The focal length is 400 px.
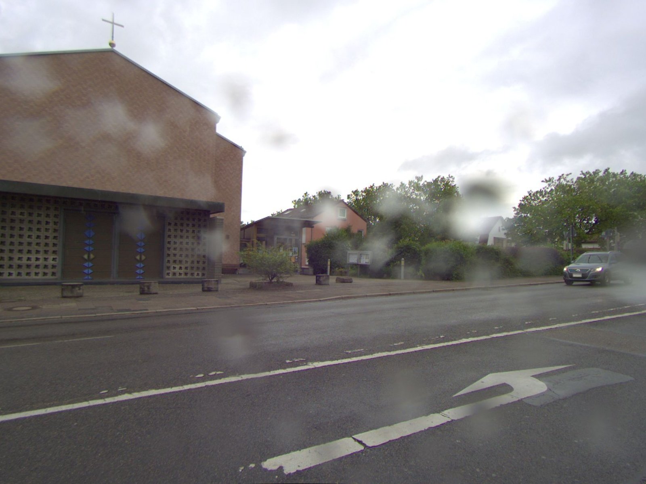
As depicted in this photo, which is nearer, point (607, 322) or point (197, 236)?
point (607, 322)

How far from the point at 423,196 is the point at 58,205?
60.6 meters

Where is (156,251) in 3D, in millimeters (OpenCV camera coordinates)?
(-8236, 431, 19174)

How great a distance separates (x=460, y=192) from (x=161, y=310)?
63509mm

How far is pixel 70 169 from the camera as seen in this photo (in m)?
20.0

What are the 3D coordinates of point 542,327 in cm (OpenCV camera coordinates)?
(405, 153, 763)

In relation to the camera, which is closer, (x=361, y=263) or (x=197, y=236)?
(x=197, y=236)

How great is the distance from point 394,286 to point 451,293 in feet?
9.08

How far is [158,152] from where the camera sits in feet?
74.2

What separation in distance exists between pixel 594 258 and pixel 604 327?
14.9 metres

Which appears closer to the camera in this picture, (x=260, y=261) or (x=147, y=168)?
(x=260, y=261)

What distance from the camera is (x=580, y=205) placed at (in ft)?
166

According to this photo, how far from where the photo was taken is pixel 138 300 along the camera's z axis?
11.2m

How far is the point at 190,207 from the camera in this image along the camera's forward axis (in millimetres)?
20133

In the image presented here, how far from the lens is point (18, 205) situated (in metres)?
15.8

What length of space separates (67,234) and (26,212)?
1729 millimetres

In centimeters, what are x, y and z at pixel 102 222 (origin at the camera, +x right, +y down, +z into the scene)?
(-1020, -85, 1779)

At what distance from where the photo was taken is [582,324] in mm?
7991

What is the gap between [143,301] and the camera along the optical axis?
11.1 m

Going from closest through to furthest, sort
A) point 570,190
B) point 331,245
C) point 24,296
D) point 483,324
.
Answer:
point 483,324
point 24,296
point 331,245
point 570,190

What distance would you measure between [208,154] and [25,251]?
37.8 ft

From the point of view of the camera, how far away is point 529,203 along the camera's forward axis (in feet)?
181

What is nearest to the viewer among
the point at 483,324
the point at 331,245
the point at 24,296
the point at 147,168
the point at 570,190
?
the point at 483,324
